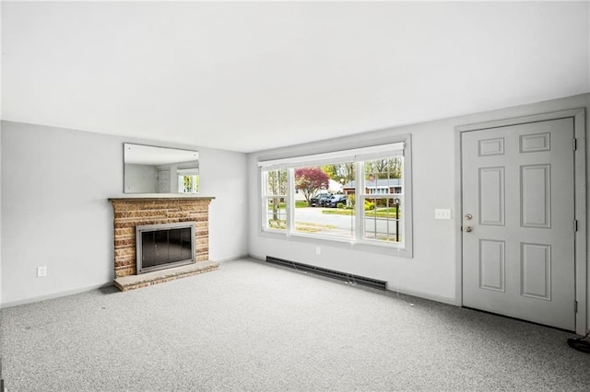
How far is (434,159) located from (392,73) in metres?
1.81

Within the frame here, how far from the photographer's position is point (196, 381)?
2176 mm

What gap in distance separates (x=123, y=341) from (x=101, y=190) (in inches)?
97.2

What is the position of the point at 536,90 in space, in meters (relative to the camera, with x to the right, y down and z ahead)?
(2.19, -0.96, 2.70)

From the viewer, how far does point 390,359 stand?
8.04ft

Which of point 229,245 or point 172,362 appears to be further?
point 229,245

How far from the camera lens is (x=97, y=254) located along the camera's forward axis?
4.30 meters

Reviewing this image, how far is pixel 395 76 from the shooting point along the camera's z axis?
238 centimetres

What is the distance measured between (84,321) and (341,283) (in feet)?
10.5

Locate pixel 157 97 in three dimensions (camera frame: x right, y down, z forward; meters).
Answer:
(-1.30, -0.93, 2.80)

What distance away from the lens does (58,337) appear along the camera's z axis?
284cm

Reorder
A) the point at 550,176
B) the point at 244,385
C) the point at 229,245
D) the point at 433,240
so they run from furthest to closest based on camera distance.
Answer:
the point at 229,245
the point at 433,240
the point at 550,176
the point at 244,385

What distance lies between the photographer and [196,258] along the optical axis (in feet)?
17.6

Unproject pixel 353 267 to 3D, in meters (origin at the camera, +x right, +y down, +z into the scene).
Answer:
(0.89, 1.09, 4.55)

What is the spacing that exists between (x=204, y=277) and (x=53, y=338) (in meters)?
2.14

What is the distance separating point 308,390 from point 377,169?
3.11m

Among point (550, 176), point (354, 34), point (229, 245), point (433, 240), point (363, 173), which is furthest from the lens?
point (229, 245)

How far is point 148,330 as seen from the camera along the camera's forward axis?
2.96m

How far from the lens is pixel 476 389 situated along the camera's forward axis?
2088mm

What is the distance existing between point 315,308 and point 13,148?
13.6 ft

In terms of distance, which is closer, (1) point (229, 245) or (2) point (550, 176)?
(2) point (550, 176)

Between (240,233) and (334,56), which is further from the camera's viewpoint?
(240,233)

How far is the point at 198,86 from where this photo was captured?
254 centimetres
